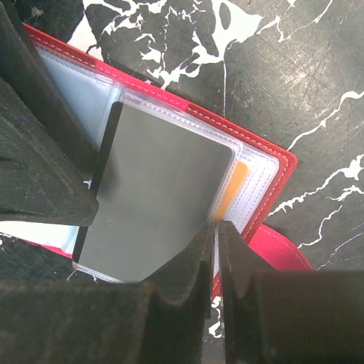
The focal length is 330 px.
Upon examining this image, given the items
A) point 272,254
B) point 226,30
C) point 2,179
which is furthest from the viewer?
point 272,254

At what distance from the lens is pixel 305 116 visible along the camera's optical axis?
5.82 inches

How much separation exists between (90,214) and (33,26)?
85 millimetres

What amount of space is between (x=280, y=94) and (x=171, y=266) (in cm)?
9.6

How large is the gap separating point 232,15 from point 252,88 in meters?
0.031

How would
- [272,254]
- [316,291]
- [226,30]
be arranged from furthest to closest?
[272,254] > [226,30] > [316,291]

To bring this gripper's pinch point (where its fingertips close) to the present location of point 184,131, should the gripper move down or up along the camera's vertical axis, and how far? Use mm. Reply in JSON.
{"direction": "up", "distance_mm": 41}

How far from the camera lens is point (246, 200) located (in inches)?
5.99

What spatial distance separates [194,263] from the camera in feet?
0.300

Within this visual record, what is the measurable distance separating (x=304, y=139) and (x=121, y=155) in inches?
3.33

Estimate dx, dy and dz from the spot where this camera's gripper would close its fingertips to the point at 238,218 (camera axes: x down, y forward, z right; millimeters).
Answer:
(-3, 8, 12)

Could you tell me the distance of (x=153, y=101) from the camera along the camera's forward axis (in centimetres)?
14.6

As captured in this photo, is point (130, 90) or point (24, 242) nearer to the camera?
point (130, 90)

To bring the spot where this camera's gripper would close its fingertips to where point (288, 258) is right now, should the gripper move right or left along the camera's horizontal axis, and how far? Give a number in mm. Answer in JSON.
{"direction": "right", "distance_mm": 42}

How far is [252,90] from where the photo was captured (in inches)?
5.78

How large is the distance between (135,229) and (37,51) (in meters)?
0.082

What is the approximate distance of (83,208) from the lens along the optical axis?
0.133 meters

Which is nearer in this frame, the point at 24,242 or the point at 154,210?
the point at 154,210

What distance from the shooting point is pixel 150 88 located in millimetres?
151

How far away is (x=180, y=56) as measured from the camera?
14.6cm

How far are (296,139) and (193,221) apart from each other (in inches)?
2.44

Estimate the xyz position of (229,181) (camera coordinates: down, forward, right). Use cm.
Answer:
(0.0, 14.4, 2.1)

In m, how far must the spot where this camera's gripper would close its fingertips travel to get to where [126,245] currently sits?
0.043

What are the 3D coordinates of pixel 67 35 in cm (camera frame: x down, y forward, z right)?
(-6.4, 14.9, -4.9)

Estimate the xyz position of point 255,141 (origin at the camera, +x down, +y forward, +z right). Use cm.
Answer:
(-1.9, 15.4, 3.5)

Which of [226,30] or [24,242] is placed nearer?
[226,30]

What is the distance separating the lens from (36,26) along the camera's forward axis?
150 millimetres
